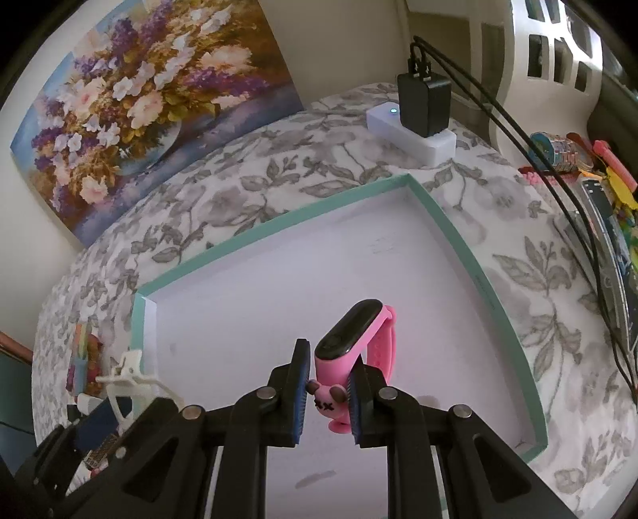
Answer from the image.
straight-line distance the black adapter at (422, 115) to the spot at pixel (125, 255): 444 mm
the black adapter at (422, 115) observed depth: 185 mm
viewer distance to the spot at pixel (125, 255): 296 mm
